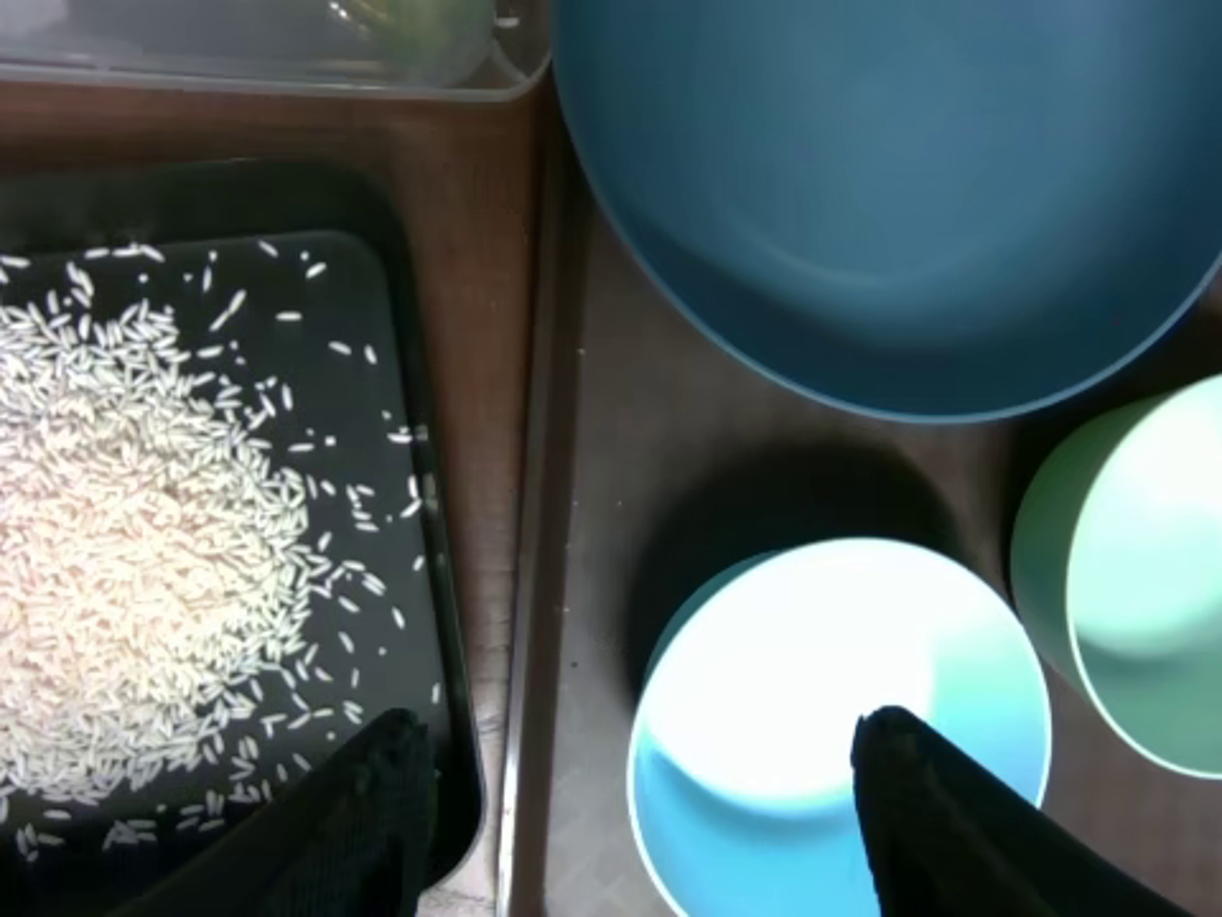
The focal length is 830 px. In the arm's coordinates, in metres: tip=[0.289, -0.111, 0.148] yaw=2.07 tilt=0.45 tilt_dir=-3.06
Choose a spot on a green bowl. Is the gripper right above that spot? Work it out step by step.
Green bowl: at (1218, 546)
Spot straight below the gripper: (534, 548)
Offset right in the image ≈ 0.232 m
Offset up in the image ≈ -0.003 m
Image right, in the arm's axes = (cos(yaw), sin(yaw)) = (cos(2.07), sin(2.07)) = (-0.479, 0.878)
Image up, in the arm's axes = (-sin(yaw), cos(yaw)) = (-0.878, -0.479)
Move = offset right × image right + offset up × image up = 0.232 × (-0.479, 0.878) + (-0.003) × (-0.878, -0.479) = (-0.108, 0.205) m
Target = tip + move = (0.289, -0.111) + (-0.108, 0.205) = (0.181, 0.094) m
Distance to move = √((-0.108)² + 0.205²) = 0.232 m
Lined up (within 0.02 m)? 0.232 ≥ 0.02, so no
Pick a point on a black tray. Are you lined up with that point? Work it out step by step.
Black tray: at (187, 207)
Spot straight below the gripper: (534, 548)
Offset right in the image ≈ -0.095 m
Offset up in the image ≈ 0.095 m
Image right, in the arm's axes = (cos(yaw), sin(yaw)) = (cos(2.07), sin(2.07)) = (-0.479, 0.878)
Image up, in the arm's axes = (-sin(yaw), cos(yaw)) = (-0.878, -0.479)
Move = offset right × image right + offset up × image up = -0.095 × (-0.479, 0.878) + 0.095 × (-0.878, -0.479) = (-0.038, -0.129) m
Target = tip + move = (0.289, -0.111) + (-0.038, -0.129) = (0.251, -0.240) m
Distance to move = √((-0.038)² + (-0.129)²) = 0.134 m
Lined up (within 0.02 m)? 0.134 ≥ 0.02, so no
